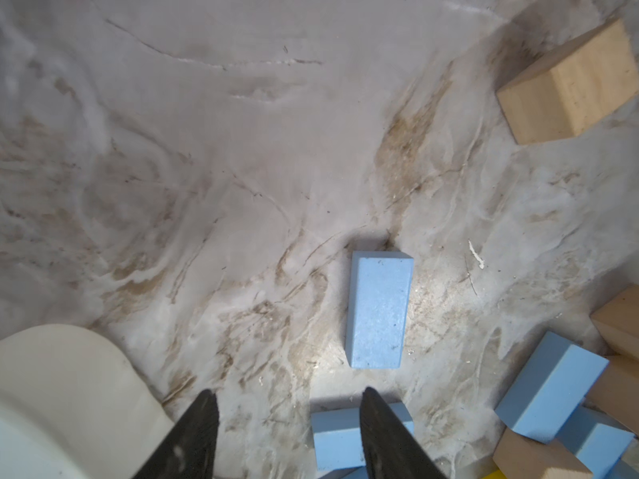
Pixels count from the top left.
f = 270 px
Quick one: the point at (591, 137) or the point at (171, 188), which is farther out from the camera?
The point at (591, 137).
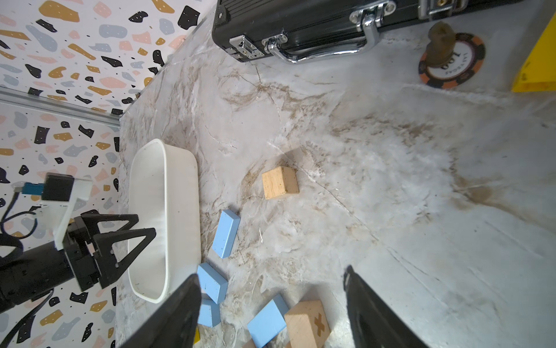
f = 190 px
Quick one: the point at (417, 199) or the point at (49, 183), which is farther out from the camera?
The point at (49, 183).
